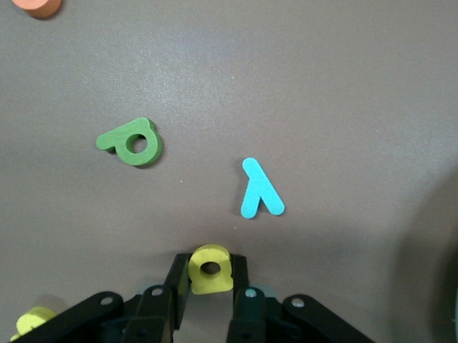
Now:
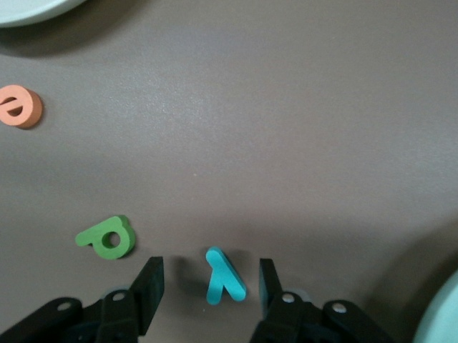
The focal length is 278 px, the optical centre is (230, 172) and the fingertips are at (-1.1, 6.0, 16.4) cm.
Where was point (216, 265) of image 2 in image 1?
[253, 173]
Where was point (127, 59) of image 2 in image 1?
out of view
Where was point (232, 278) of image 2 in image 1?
[270, 188]
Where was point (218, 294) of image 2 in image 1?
[254, 208]
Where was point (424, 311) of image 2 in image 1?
out of view
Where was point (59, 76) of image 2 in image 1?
out of view
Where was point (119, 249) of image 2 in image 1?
[146, 153]
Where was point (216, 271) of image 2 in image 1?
[253, 181]
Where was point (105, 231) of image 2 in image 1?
[130, 133]
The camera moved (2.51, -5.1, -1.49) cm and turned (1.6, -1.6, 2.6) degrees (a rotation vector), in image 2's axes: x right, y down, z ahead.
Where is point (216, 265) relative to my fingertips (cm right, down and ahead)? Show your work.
Match in image 1: (253, 173)
Lens distortion: small
Without the rotation = (253, 173) rotated by (-1.6, 1.6, -2.6) degrees = (261, 180)
Disparity in y = 180 - 265 = -85 px
Pixels from centre = 180 - 172 = 8 px
Depth = (focal length * move down - pixels from centre * move ahead) / disparity = (278 * (-5.1) - 8 * (-1.49)) / (-85) = (-1417.8 - (-11.92)) / (-85) = -1405.88 / (-85) = 16.5 cm
Right of the camera = (x - centre x) * depth / focal length = (216 - 230) * 16.5 / 278 = -0.8 cm
Down from the camera = (y - centre y) * depth / focal length = (265 - 172) * 16.5 / 278 = 5.5 cm
From the fingertips = (right, down, depth) - fingertips = (-0.8, 5.5, 16.5) - (-1.1, 6.0, 16.4) = (0.3, -0.5, 0.1) cm
If I closed now, would that point be between the fingertips? yes
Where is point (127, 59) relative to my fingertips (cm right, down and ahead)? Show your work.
Match in image 1: out of view, so can't triangulate
Estimated depth ≈ 17.6 cm
Right of the camera = (x - centre x) * depth / focal length = (127 - 230) * 17.6 / 278 = -6.5 cm
Down from the camera = (y - centre y) * depth / focal length = (59 - 172) * 17.6 / 278 = -7.2 cm
From the fingertips = (right, down, depth) - fingertips = (-6.5, -7.2, 17.6) - (-1.1, 6.0, 16.4) = (-5.4, -13.2, 1.2) cm
If I closed now, would that point be between the fingertips? no
